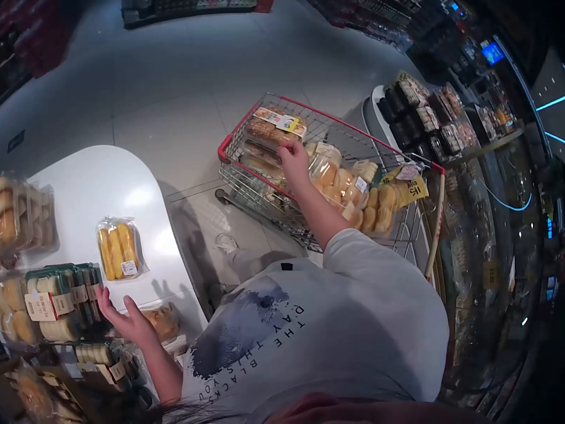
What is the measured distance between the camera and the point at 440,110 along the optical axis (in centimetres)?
148.9

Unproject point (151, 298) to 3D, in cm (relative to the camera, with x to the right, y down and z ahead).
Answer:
(-40.2, 27.6, 54.9)

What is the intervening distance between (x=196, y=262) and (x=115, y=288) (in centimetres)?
69.9

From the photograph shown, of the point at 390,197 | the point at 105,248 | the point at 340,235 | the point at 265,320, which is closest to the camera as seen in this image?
the point at 265,320

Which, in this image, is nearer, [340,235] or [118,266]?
[340,235]

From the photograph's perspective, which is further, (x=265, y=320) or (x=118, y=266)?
(x=118, y=266)

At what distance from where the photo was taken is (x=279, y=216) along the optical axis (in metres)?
0.931

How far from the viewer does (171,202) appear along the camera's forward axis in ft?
3.834

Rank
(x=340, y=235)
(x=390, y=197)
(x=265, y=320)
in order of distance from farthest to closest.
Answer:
1. (x=390, y=197)
2. (x=340, y=235)
3. (x=265, y=320)

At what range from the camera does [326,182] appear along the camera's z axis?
0.702 meters

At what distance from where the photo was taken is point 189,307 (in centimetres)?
59.4

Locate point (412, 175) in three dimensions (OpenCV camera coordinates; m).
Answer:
(0.516, -0.141, 0.738)

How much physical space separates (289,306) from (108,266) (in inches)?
22.39

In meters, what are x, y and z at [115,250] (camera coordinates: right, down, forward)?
(-0.482, 0.116, 0.487)

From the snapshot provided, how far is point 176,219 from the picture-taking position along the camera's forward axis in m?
1.143

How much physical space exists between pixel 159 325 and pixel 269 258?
374 millimetres

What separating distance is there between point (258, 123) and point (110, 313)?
70.6 centimetres

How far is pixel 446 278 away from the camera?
37.50 inches

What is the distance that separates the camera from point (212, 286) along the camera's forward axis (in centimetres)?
122.0

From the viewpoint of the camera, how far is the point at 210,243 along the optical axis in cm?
125.7

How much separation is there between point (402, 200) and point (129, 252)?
932mm

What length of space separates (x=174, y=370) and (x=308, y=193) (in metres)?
0.441

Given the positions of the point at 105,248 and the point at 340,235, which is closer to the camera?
the point at 340,235
